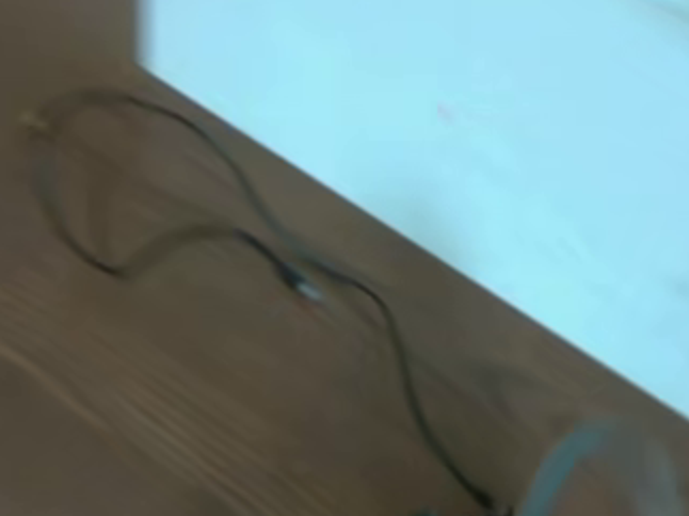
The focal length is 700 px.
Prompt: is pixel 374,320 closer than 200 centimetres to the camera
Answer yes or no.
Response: Yes.

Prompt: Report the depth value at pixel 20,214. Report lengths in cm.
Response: 69.5

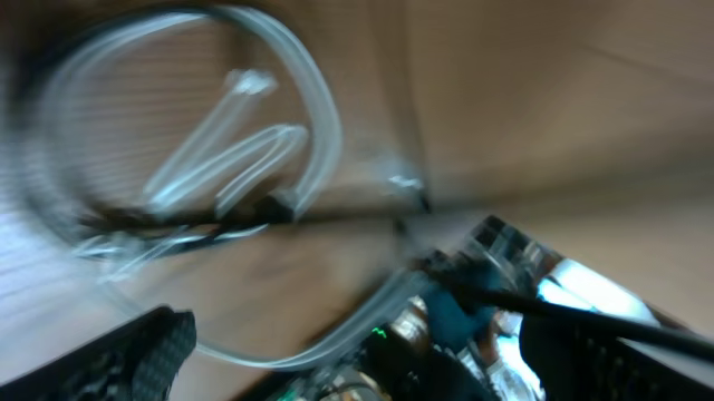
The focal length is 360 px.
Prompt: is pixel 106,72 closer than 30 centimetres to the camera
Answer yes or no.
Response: Yes.

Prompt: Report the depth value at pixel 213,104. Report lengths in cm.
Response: 16.0

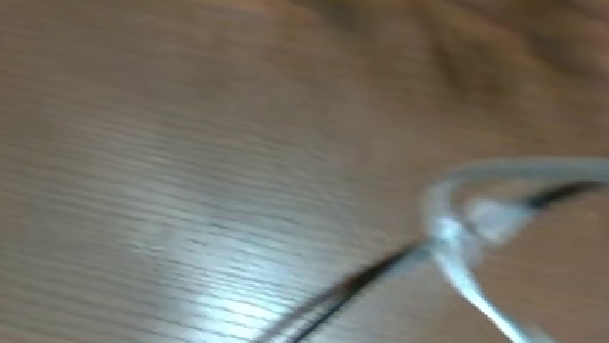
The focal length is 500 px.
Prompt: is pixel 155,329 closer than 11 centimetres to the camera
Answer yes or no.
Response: No.

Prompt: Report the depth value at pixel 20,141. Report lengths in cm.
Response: 19.8

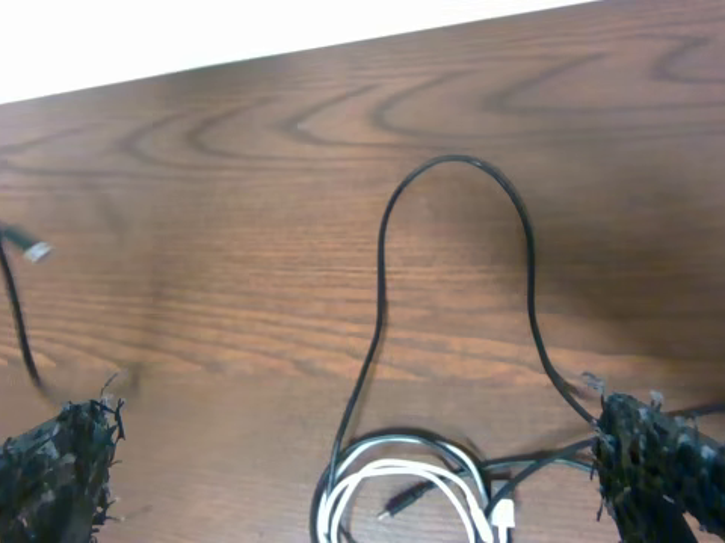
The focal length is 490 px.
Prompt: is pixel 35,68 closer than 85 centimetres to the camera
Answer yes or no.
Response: Yes.

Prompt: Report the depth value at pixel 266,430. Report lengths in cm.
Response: 37.6

